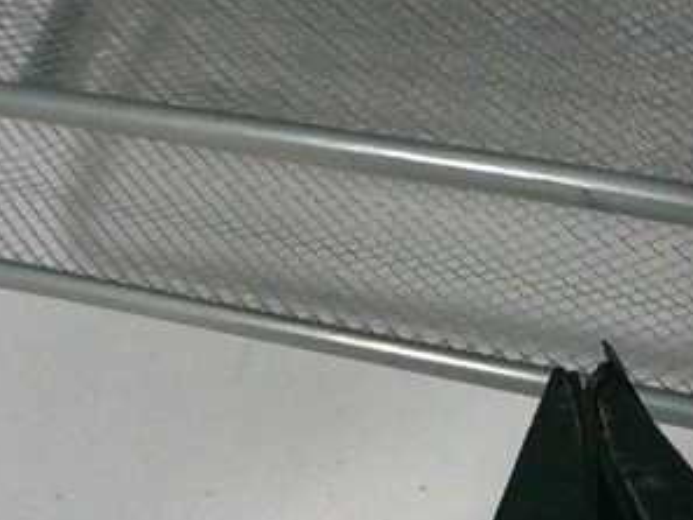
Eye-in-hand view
Operator: Does the camera see the spot at pixel [141, 518] from a shorter distance than the spot at pixel [689, 416]?
Robot: No.
Operator: Estimate how far the spot at pixel [502, 402] lies from the spot at pixel [589, 416] in the physical scene. Answer in inches.
Robot: I get 5.3 inches.
Operator: Does the spot at pixel [304, 518] or the spot at pixel [589, 416] sit farther from the camera?
Robot: It's the spot at pixel [304, 518].
Operator: Which is at less depth: the spot at pixel [502, 402] or the spot at pixel [652, 204]?
Robot: The spot at pixel [652, 204], by the look of it.
Operator: What's the range from the camera to the spot at pixel [45, 474] in inches?
Robot: Somewhere near 9.6 inches.
